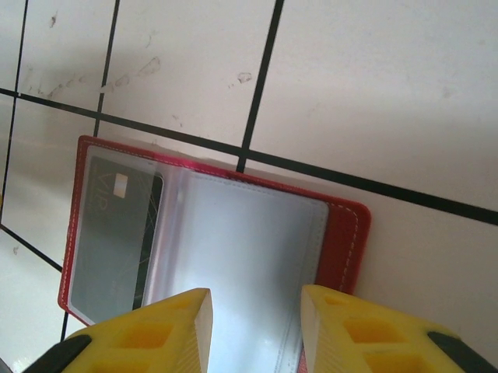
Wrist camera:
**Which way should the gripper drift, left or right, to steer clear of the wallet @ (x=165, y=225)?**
right

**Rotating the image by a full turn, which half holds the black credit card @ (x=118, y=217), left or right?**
left

